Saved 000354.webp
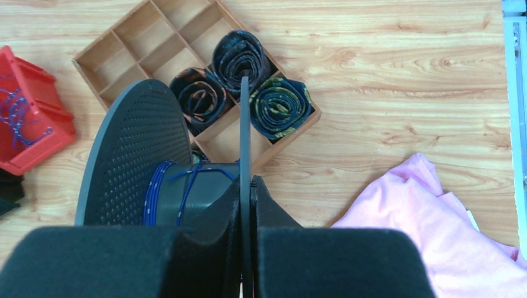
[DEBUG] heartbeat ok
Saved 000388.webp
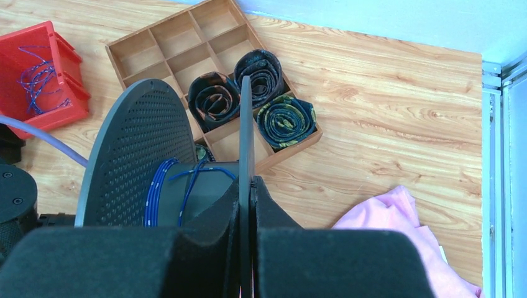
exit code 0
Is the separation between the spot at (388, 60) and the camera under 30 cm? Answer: no
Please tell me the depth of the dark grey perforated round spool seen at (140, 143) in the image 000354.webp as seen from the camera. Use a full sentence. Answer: Along the camera's viewing axis, the dark grey perforated round spool seen at (140, 143) in the image 000354.webp is 14.7 cm out.
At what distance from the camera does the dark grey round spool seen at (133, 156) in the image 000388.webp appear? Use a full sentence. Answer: In camera coordinates, the dark grey round spool seen at (133, 156) in the image 000388.webp has a depth of 13.9 cm.
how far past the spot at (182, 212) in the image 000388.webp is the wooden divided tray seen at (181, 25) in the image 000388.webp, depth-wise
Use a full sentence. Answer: The camera's distance to the wooden divided tray seen at (181, 25) in the image 000388.webp is greater than its distance to the spot at (182, 212) in the image 000388.webp by 38.2 cm.
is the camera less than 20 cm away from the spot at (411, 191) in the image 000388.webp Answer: no
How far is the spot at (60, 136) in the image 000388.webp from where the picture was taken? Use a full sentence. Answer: The camera sees the spot at (60, 136) in the image 000388.webp at a depth of 49.7 cm.
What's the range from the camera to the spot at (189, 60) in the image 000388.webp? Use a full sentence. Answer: The estimated depth of the spot at (189, 60) in the image 000388.webp from the camera is 51.3 cm.
